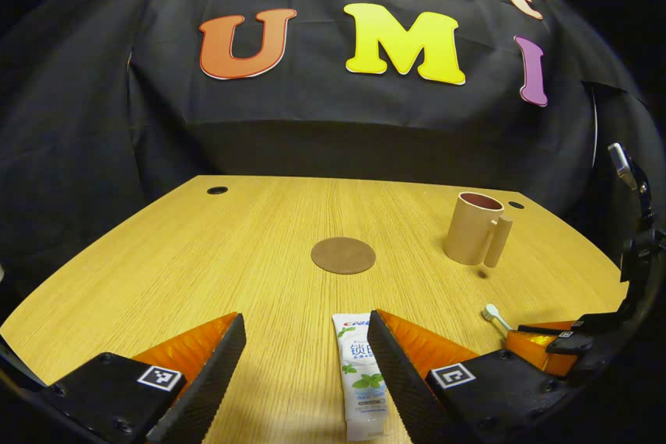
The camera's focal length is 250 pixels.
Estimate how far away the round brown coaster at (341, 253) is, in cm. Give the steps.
Real span ≈ 8.6 cm
Edges: (311, 255), (375, 255)
Span in pixels = 375 − 311 = 64 px
Depth = focal length × real span / span in pixels = 250 × 8.6 / 64 = 33.6 cm
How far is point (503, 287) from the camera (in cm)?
24.1
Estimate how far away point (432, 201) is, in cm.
51.8
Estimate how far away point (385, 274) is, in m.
0.286
